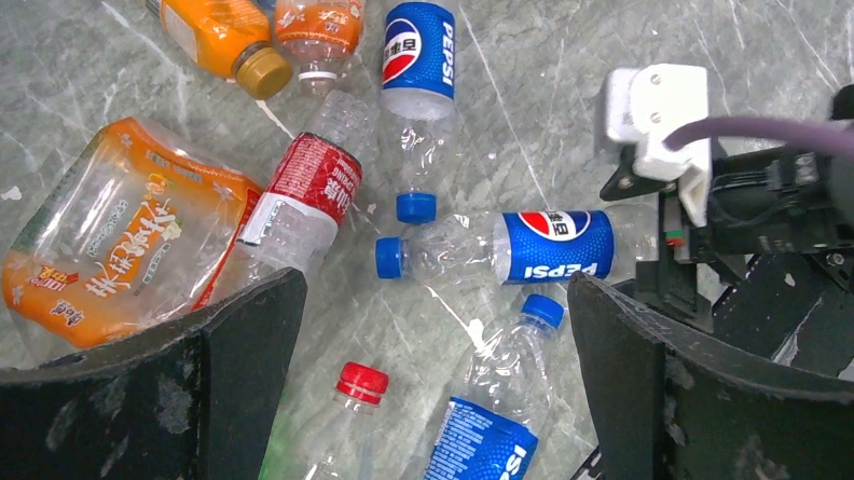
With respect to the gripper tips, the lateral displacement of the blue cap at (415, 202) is 24 millimetres to the left.
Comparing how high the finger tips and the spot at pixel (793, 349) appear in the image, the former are higher.
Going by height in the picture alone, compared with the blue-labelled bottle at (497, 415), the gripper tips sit higher.
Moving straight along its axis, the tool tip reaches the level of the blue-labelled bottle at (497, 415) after 16 millimetres.
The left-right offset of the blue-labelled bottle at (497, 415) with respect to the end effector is 35 millimetres to the right.
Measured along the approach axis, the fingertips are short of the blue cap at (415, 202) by 150 millimetres.
